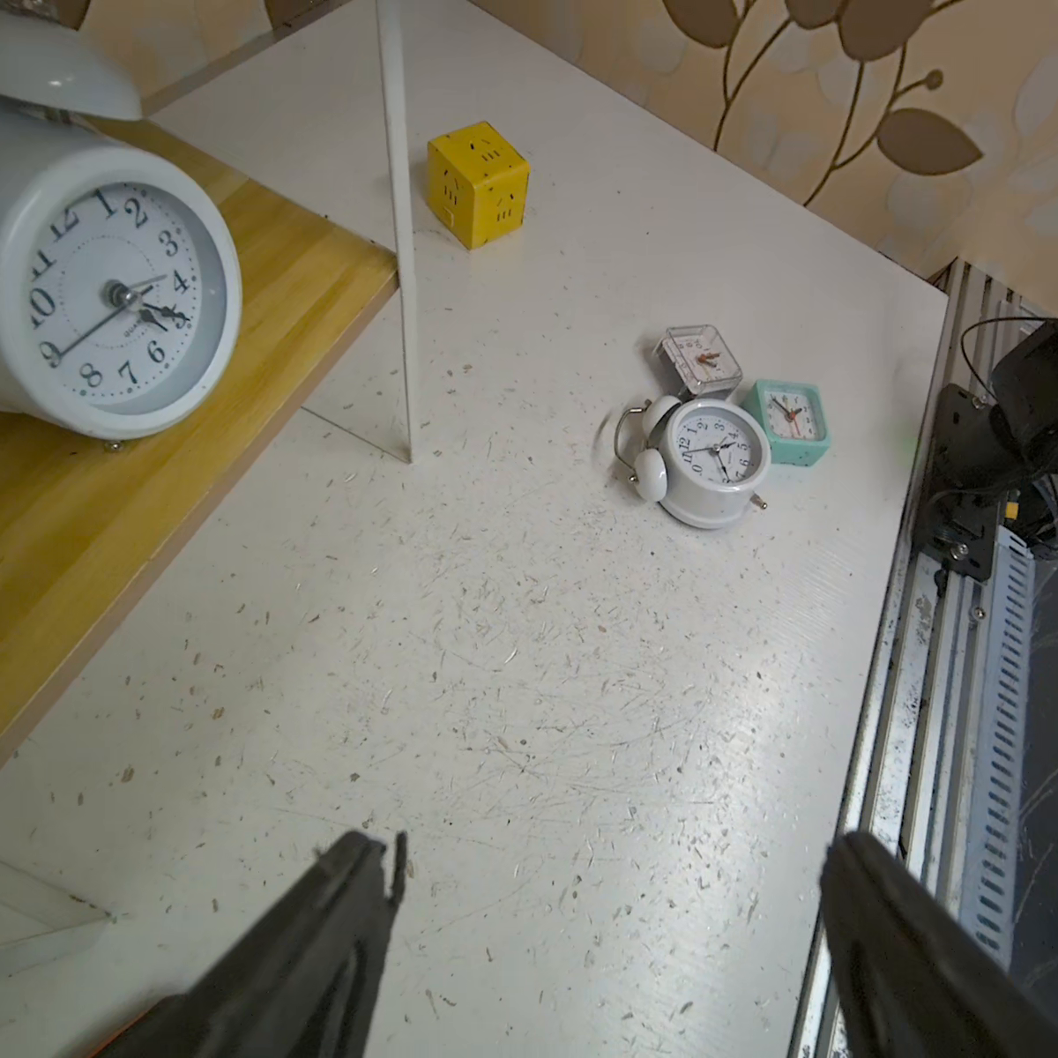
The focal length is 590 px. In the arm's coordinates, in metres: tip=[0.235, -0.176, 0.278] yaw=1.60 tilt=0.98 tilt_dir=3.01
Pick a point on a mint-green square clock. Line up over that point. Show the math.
Mint-green square clock: pixel (785, 406)
Spot straight below the gripper: (496, 864)
Error right in the image ≈ 0.209 m
Error up in the image ≈ 0.314 m
Image right, in the arm's axes = (cos(yaw), sin(yaw)) = (cos(1.60), sin(1.60)) = (-0.029, 1.000)
Image up, in the arm's axes = (-sin(yaw), cos(yaw)) = (-1.000, -0.029)
Move = error right * image right + error up * image up = 0.209 * (-0.029, 1.000) + 0.314 * (-1.000, -0.029) = (-0.320, 0.200) m
Target = tip + move = (0.235, -0.176) + (-0.320, 0.200) = (-0.085, 0.024) m
Length of the move = sqrt((-0.320)^2 + 0.200^2) = 0.377 m
Lined up before moving (within 0.02 m)? 0.377 >= 0.02, so no
